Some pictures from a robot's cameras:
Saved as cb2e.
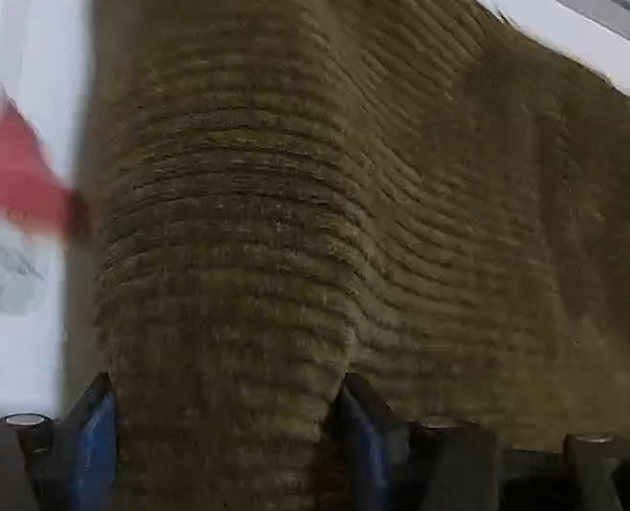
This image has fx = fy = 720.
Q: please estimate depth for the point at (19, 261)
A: 8.6 in
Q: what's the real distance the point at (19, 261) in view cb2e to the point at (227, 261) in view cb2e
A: 4.3 in
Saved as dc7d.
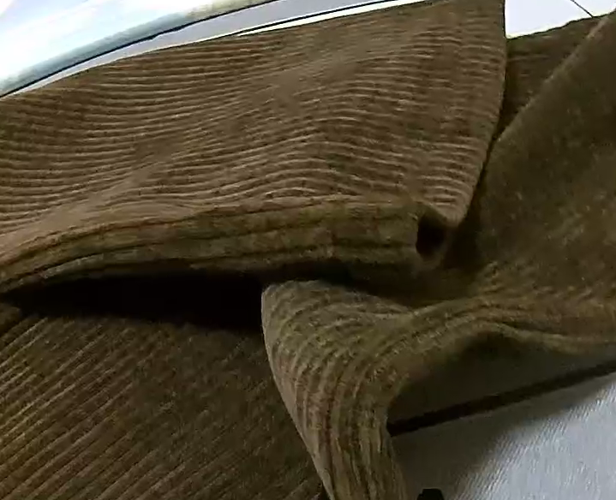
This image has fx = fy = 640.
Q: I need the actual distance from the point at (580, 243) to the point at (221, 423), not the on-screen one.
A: 5.2 in
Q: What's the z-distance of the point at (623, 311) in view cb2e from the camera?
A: 10.7 in
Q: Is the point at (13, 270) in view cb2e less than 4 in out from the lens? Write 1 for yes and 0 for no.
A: 0
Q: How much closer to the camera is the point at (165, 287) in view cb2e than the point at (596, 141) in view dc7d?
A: 3.3 in
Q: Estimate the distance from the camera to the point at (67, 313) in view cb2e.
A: 8.6 in
